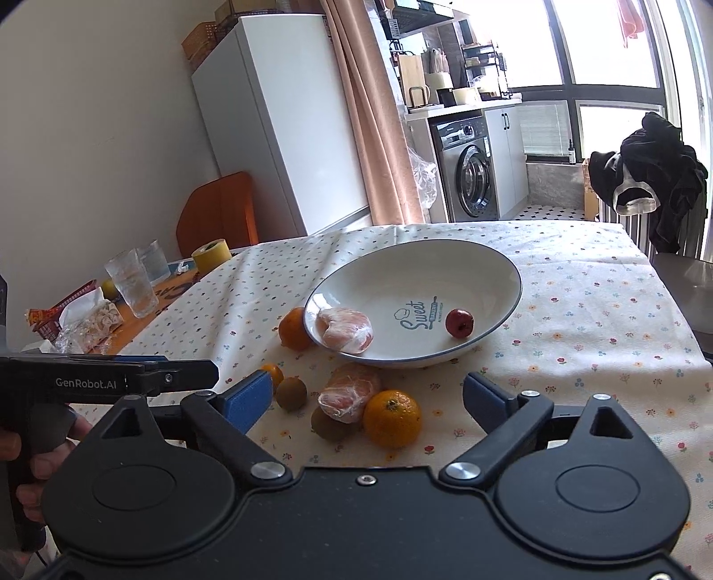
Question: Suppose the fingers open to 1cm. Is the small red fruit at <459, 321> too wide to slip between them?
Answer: Yes

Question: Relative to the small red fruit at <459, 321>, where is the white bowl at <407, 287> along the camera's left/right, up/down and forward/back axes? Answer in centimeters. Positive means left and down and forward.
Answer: 3.1, -3.0, 10.2

